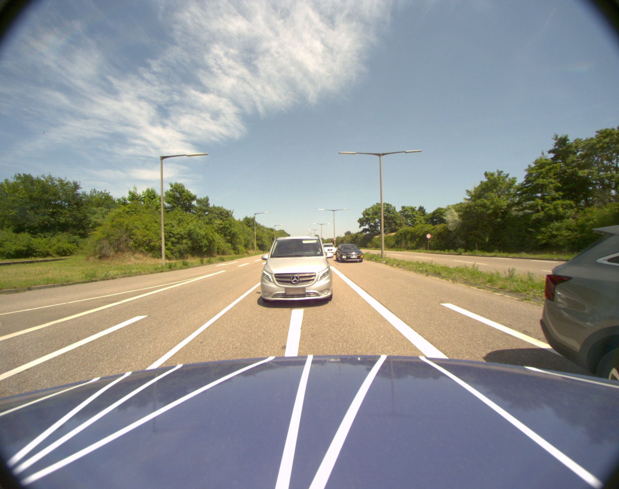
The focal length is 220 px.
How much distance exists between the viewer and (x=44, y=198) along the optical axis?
3508 cm

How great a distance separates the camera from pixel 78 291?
9.60m

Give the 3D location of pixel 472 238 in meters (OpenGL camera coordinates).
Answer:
(18.98, 1.04, -25.54)

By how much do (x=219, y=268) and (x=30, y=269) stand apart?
14.8m

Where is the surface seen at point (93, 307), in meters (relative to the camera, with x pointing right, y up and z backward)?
(-6.68, -1.86, -6.68)

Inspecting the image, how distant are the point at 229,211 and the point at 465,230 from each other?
37241 millimetres

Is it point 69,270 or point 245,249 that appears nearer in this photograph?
point 69,270

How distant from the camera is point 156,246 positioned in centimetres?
2135

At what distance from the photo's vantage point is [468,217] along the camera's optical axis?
24174 mm

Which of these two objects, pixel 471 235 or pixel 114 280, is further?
pixel 471 235

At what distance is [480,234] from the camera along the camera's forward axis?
82.5 feet

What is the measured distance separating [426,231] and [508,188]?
46.0 feet

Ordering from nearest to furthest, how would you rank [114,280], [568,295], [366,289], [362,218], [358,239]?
[568,295] < [366,289] < [114,280] < [362,218] < [358,239]

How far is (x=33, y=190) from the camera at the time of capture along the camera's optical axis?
33518mm

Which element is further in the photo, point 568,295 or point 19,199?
point 19,199

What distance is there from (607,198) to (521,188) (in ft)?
18.1

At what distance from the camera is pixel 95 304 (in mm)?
7103

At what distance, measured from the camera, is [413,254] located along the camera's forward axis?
26735mm

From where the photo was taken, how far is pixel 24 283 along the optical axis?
11.0m

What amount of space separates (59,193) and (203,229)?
30.3 metres

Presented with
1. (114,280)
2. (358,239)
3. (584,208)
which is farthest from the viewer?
(358,239)

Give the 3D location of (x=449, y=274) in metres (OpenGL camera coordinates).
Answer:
(5.73, -1.15, -8.97)

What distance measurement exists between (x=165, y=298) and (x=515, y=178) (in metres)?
31.1
